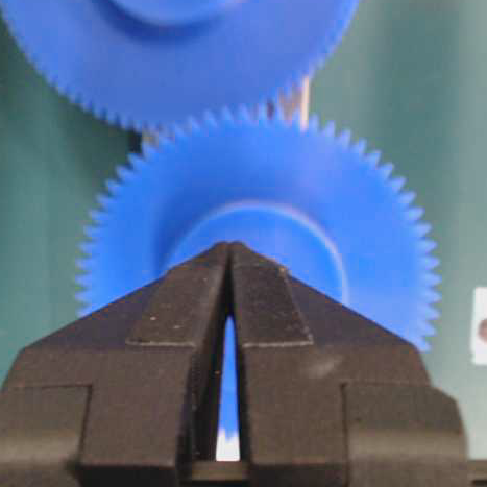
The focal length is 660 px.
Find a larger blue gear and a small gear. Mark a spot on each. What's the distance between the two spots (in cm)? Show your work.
Larger blue gear: at (152, 56), depth ≈ 21.0 cm
Small gear: at (311, 200), depth ≈ 19.8 cm
Difference across the image ≈ 6.7 cm
Depth difference = 21.0 − 19.8 = 1.2 cm
Straight-line distance = √(difference across the image² + depth difference²) = √(6.7² + 1.2²) = 6.8 cm
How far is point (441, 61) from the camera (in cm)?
25.6
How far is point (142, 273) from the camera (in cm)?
20.0
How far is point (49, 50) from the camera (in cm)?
21.3
